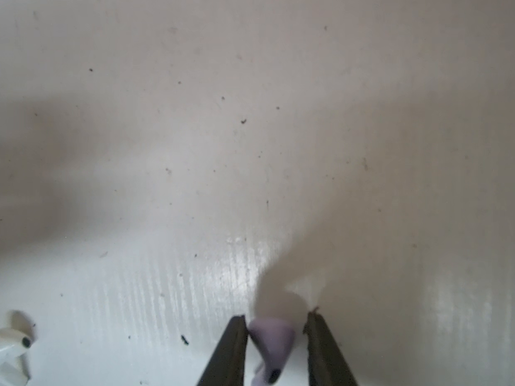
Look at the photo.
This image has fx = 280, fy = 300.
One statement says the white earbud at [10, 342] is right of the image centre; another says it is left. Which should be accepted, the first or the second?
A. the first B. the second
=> B.
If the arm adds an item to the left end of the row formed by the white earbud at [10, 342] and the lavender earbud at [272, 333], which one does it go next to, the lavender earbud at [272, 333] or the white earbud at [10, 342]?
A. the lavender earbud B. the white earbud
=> B.
